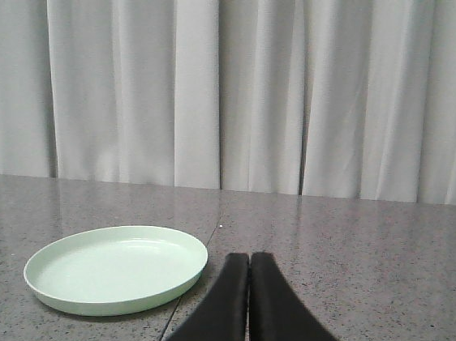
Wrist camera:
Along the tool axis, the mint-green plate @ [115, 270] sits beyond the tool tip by 28 cm.
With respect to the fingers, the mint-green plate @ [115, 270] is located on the left.
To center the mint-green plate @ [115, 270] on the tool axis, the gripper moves 15 cm left and 18 cm down.
